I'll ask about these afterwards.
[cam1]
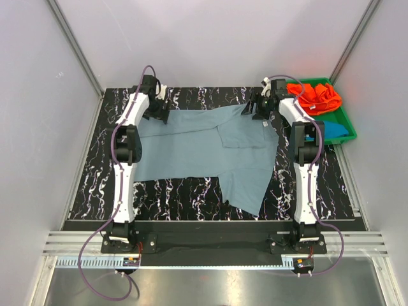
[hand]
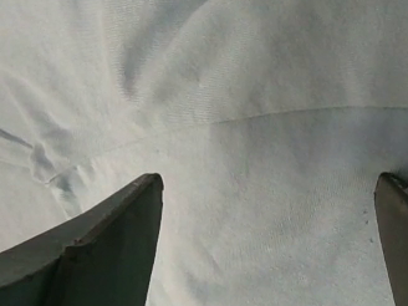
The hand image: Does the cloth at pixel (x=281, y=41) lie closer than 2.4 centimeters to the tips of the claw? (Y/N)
N
